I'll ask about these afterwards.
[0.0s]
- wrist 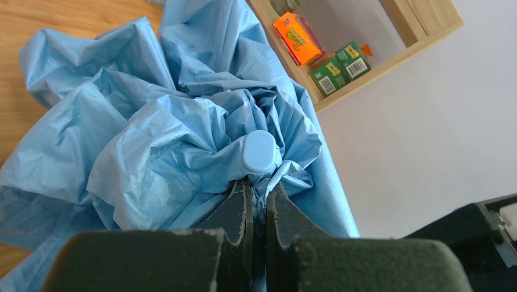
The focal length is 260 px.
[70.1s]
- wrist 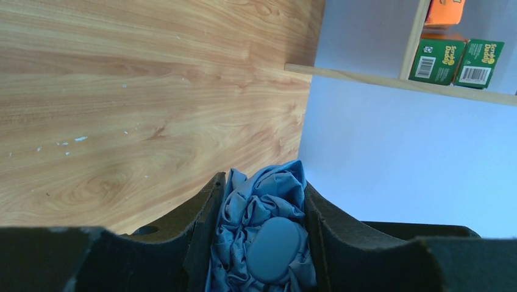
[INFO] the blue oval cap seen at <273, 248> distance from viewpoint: 10 centimetres
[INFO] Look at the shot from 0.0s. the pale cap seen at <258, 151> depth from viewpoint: 12 centimetres
